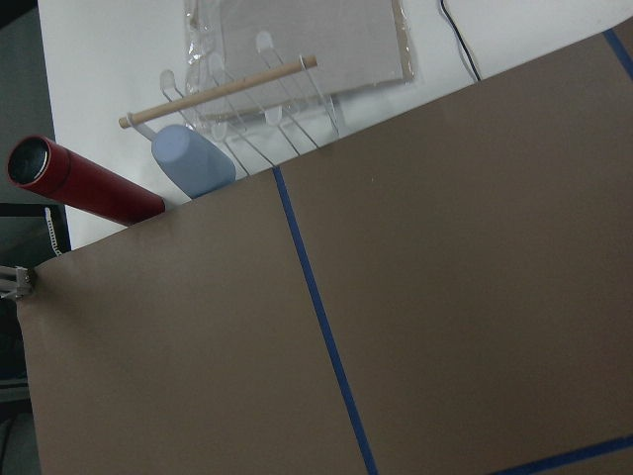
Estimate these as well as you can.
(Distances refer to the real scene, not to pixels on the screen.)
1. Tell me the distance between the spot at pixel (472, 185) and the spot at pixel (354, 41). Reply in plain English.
I'd say 314 mm.
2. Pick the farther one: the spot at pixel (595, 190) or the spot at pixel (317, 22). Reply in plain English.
The spot at pixel (317, 22) is deeper.
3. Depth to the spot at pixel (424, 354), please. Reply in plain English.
477 mm from the camera.
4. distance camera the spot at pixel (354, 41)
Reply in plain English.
Estimated at 677 mm.
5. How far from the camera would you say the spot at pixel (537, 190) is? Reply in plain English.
Around 482 mm.
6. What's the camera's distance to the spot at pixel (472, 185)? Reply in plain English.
About 501 mm.
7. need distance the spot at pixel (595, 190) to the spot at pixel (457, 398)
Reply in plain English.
Straight line: 253 mm.
